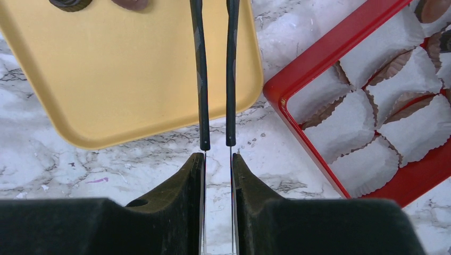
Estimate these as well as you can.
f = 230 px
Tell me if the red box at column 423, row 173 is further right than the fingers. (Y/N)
Y

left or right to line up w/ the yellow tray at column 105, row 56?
Confirmed: left.

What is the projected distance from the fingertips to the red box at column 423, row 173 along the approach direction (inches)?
I'd say 2.0 inches.

